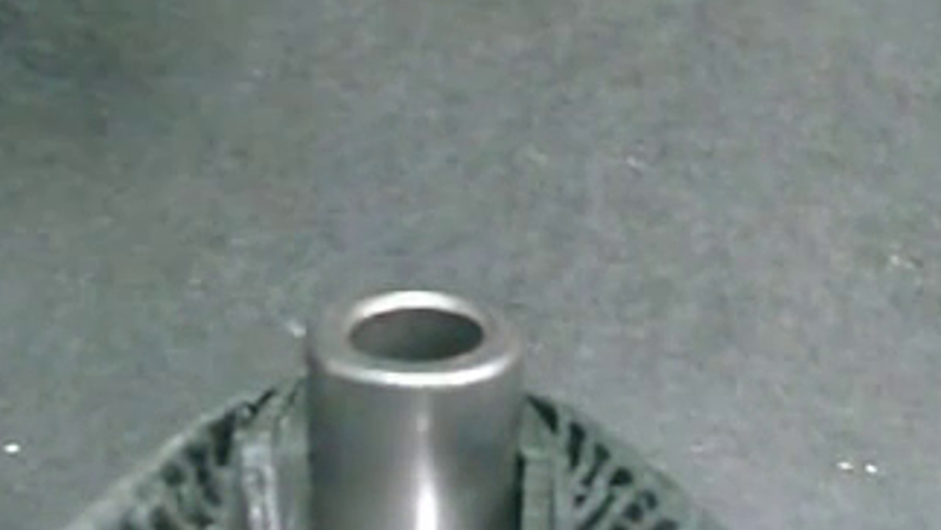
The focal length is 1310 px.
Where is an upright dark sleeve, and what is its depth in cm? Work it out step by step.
Location: (409, 496)
Edge pixels: (307, 513), (519, 508)
Apparent span = √((519 - 307)² + (513 - 508)²) = 212 px
True span ≈ 2.0 cm
Distance = focal length × true span / apparent span = 1310 × 2.0 / 212 = 12.4 cm
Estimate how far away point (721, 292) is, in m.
0.21
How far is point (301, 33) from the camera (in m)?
0.20
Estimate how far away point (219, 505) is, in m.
0.11
